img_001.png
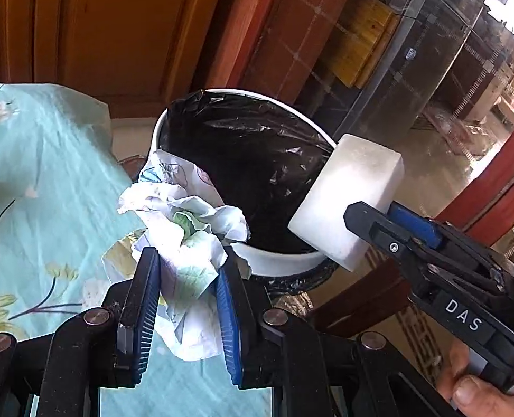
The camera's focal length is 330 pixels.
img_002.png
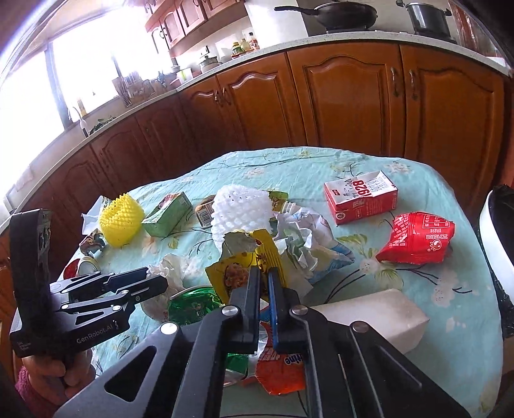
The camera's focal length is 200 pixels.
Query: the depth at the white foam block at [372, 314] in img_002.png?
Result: approximately 0.100 meters
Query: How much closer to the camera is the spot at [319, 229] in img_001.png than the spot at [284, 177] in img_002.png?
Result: 0.121 meters
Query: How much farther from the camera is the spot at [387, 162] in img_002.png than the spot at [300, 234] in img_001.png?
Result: 0.075 meters
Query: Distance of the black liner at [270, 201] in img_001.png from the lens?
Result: approximately 0.385 meters
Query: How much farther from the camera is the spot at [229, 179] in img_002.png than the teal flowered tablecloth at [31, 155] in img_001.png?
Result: 0.155 meters
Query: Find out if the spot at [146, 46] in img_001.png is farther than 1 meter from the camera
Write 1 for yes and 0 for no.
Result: 0
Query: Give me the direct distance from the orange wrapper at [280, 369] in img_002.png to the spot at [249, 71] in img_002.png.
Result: approximately 1.037 meters
